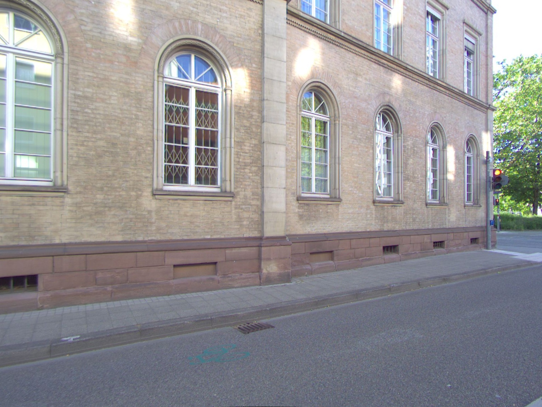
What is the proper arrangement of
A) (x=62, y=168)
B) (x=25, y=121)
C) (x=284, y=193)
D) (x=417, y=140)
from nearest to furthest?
(x=62, y=168)
(x=25, y=121)
(x=284, y=193)
(x=417, y=140)

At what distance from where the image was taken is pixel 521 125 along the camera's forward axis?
2689cm

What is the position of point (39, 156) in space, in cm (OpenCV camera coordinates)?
(-402, -78, 571)

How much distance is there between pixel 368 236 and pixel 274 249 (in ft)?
12.2

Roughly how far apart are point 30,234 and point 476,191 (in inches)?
611

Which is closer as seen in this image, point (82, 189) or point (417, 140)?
point (82, 189)

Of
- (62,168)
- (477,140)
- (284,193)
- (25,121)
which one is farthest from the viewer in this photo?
(477,140)

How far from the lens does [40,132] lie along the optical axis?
18.6ft

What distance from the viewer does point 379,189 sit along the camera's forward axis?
1038cm

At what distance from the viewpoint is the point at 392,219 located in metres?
10.4

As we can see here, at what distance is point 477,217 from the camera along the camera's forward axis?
1447 centimetres

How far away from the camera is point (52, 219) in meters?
5.19

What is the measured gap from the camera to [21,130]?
217 inches

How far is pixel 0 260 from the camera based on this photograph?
15.7ft

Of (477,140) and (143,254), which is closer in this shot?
(143,254)

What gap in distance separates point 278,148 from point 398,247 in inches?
221

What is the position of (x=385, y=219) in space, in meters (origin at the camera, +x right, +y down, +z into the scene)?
(3.48, 0.47, 10.21)

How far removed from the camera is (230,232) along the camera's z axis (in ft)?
21.7

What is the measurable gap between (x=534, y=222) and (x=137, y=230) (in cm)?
3704

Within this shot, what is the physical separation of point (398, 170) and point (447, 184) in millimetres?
3366

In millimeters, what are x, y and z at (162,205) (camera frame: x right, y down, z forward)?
(-1964, 38, 6007)

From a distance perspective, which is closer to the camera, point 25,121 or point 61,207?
point 61,207

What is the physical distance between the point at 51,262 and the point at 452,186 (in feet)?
42.9
